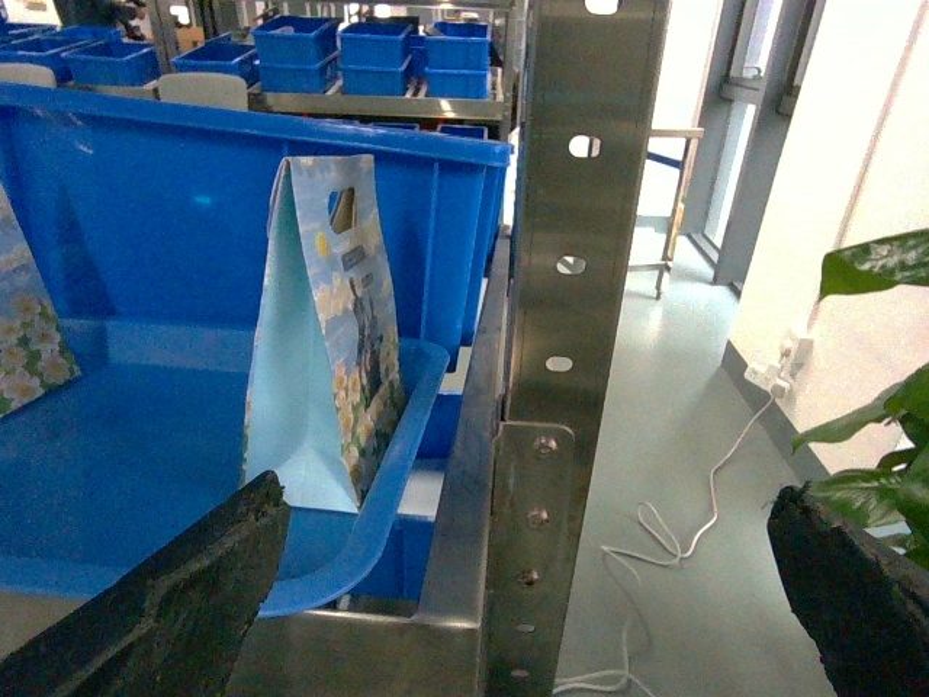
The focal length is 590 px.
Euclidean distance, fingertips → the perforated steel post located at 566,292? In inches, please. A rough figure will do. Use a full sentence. The perforated steel post located at 566,292 is located 7 inches from the end effector's fingertips.
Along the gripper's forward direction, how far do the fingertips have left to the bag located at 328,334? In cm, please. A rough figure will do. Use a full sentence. The approach depth from the fingertips to the bag located at 328,334 is about 14 centimeters.
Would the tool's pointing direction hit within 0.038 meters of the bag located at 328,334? No.
